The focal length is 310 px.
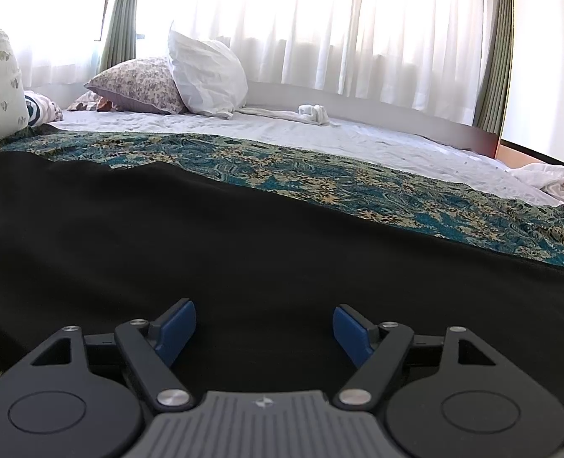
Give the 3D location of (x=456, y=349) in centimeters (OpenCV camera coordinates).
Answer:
(4.8, 3.3, 7.2)

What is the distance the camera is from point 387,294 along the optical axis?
190mm

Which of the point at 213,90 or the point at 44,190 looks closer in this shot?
the point at 44,190

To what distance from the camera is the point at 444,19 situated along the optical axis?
4.216 feet

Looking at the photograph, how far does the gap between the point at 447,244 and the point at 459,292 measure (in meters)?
0.075

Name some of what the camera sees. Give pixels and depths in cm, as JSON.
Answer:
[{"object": "black soft-fabric pants", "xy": [227, 239], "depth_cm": 21.9}]

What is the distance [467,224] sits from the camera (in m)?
0.370

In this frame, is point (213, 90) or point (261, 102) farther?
point (261, 102)

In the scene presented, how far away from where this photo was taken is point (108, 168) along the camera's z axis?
0.268 metres

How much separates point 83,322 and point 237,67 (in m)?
1.329

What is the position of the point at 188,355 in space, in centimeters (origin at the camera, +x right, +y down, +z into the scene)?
(-3.9, 5.3, 11.9)

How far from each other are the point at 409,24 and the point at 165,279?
71.30 inches

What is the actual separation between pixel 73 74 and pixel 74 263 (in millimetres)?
1697

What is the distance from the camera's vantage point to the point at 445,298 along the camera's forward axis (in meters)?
0.192

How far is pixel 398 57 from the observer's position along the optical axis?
4.688ft

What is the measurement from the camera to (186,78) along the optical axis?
3.138 ft

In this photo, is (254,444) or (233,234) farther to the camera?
(233,234)

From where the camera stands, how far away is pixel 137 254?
184 mm
